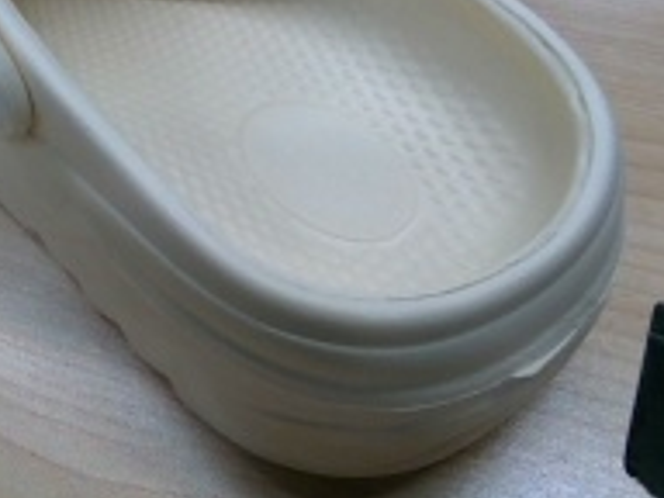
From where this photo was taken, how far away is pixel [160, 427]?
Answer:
5.7 in
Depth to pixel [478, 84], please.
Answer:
5.5 in
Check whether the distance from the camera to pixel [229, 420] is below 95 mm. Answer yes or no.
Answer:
no
